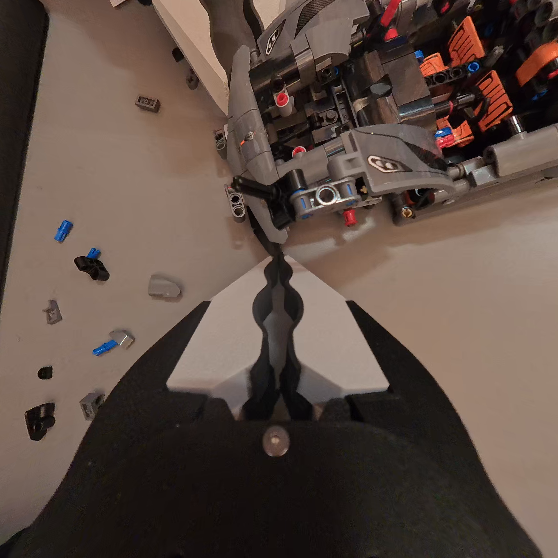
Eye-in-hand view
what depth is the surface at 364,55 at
0.117 m.
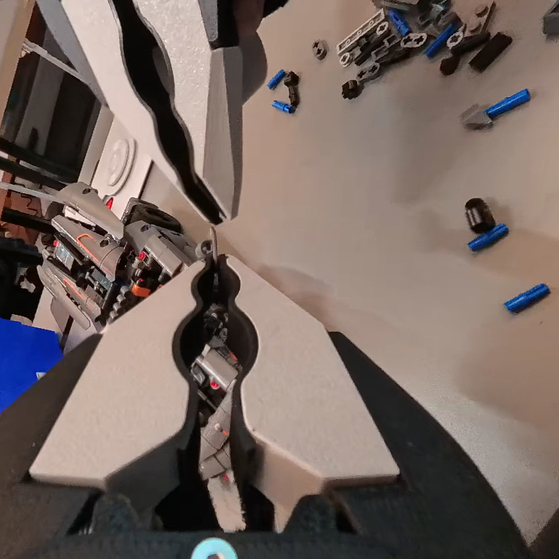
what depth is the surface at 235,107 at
0.145 m.
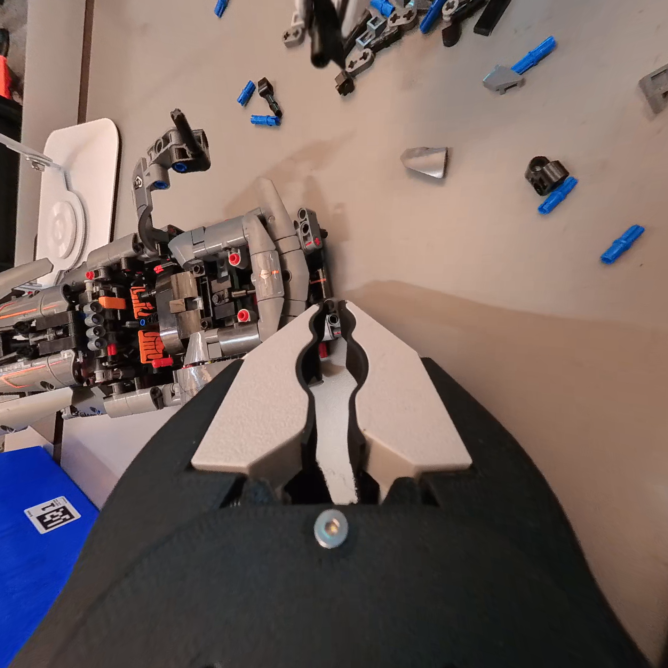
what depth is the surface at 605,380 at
0.115 m.
